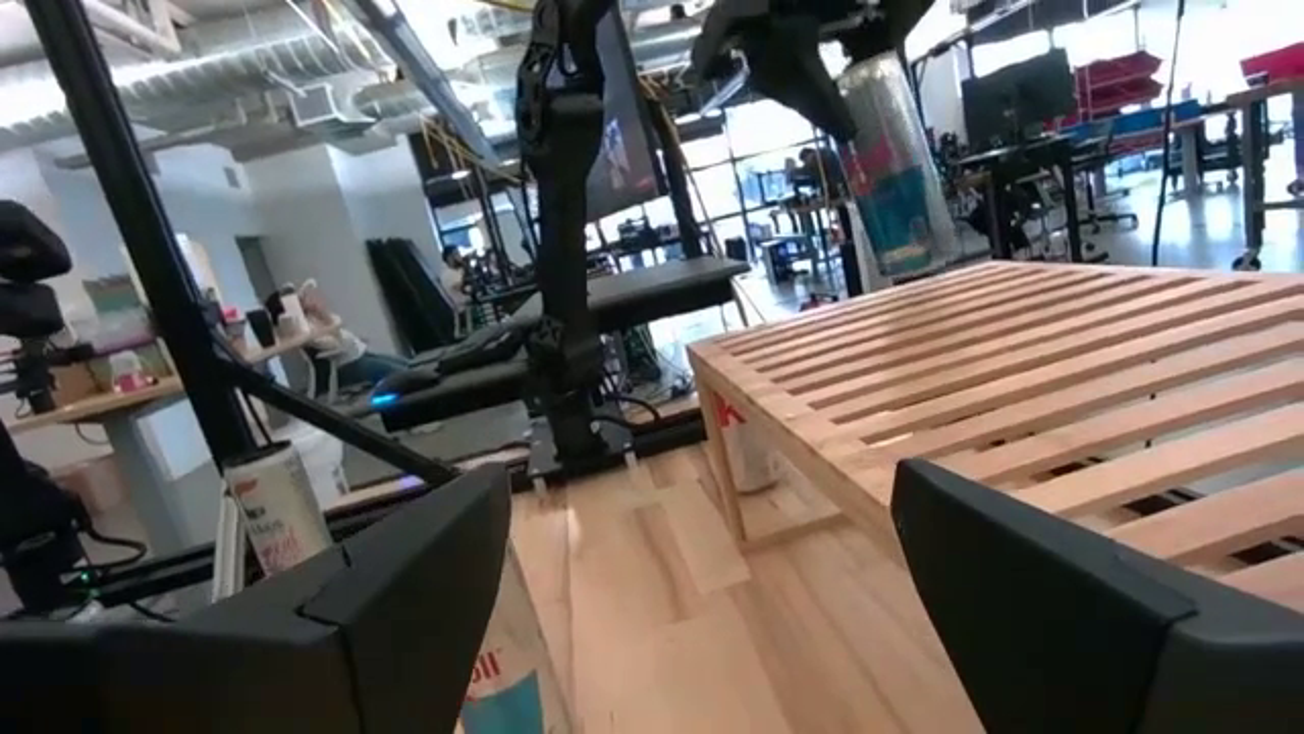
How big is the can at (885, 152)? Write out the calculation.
True span ≈ 14.0 cm
Endpoints: (857, 64), (923, 270)
Span in the image = sqrt((923 - 857)^2 + (270 - 64)^2) = 216 px
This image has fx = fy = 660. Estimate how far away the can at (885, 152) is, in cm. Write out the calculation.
Depth = focal length * true span / span in the image = 660 * 14.0 / 216 = 42.8 cm
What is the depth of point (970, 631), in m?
0.09
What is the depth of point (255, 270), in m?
5.01
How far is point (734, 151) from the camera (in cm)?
490.6
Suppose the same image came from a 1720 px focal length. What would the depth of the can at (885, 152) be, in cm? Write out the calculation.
Depth = focal length * true span / span in the image = 1720 * 14.0 / 216 = 111.5 cm
